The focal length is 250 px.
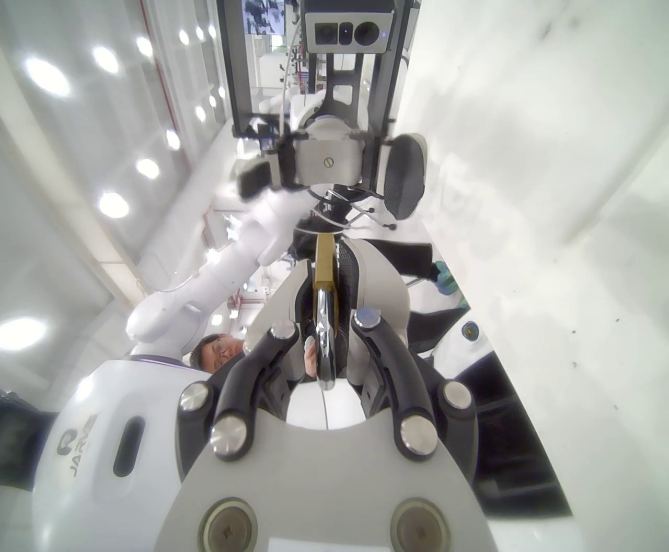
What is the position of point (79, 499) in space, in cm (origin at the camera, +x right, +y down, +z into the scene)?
(-28.9, 27.0, 24.9)

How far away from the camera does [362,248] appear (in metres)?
0.12

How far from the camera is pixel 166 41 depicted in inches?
141.98

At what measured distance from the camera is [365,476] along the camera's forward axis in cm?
5.3

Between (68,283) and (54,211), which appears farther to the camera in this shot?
(68,283)

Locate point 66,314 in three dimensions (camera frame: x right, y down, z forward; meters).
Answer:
(-3.658, 0.679, 3.261)

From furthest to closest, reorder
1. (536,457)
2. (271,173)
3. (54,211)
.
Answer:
(54,211), (536,457), (271,173)

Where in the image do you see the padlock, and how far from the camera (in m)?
(325,262), 0.111 m

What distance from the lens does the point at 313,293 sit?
4.16 inches

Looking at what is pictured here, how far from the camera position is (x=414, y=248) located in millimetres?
1103

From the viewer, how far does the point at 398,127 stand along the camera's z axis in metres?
0.45

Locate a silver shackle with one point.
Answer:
(323, 333)

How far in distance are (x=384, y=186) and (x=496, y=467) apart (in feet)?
2.40

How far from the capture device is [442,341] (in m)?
0.80

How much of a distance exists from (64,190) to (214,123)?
3.34m

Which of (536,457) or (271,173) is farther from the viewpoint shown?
(536,457)

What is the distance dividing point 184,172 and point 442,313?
537.3 cm

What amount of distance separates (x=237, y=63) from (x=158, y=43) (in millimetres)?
4075

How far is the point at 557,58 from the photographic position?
15.4 cm
